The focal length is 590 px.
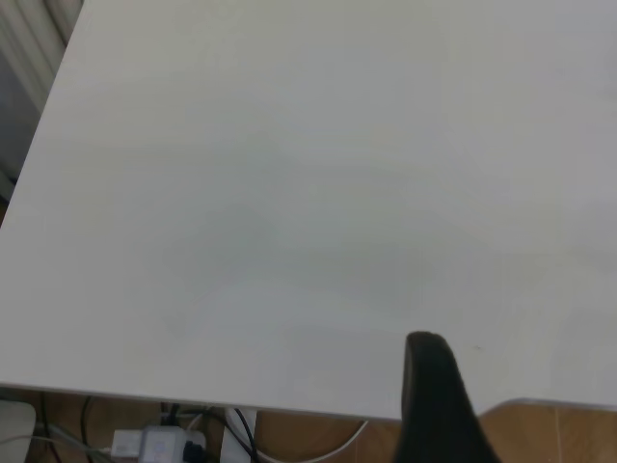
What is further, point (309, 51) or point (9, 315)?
point (309, 51)

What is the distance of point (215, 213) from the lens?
0.534m

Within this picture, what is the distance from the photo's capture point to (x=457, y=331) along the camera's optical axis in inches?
19.00

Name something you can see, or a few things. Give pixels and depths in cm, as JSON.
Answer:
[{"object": "power strip", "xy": [158, 443], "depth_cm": 133.9}]

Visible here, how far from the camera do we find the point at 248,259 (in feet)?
1.682

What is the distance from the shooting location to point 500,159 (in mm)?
558

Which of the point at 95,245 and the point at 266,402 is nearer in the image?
the point at 266,402

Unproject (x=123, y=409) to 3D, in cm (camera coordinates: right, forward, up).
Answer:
(-48.5, 151.0, -43.4)

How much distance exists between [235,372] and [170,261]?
115 millimetres

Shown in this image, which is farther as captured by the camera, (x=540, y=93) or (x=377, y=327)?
(x=540, y=93)

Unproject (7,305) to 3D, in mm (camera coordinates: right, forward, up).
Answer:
(-255, 495, -55)

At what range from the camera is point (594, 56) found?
2.019 ft

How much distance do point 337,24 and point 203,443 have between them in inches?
43.68

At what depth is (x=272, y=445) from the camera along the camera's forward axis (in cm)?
144.0

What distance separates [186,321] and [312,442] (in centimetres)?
104.9

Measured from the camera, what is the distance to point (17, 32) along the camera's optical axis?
708 mm

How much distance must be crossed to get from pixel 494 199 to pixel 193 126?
29.3 cm

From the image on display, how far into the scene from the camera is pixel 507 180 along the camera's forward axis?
54.8 cm
